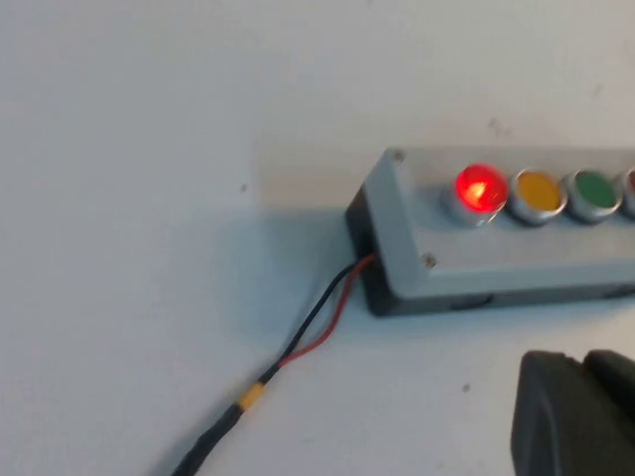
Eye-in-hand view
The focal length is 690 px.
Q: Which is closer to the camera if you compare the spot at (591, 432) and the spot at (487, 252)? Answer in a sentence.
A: In the depth comparison of the spot at (591, 432) and the spot at (487, 252), the closer one is the spot at (591, 432).
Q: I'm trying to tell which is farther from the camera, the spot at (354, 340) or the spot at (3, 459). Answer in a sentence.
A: Measured from the camera, the farther of the spot at (354, 340) and the spot at (3, 459) is the spot at (354, 340).
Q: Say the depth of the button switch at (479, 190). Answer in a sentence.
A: The button switch at (479, 190) appears at a camera distance of 31.0 cm.
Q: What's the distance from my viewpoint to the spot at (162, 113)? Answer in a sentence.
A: The distance between the lens and the spot at (162, 113) is 39.2 cm.
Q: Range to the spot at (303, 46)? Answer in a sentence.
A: Relative to the camera, the spot at (303, 46) sits at a depth of 43.8 cm.
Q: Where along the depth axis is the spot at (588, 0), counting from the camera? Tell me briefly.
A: The depth of the spot at (588, 0) is 52.3 cm.
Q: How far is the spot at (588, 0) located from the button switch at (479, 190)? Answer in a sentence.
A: Taking depth into account, the spot at (588, 0) and the button switch at (479, 190) are 29.3 cm apart.
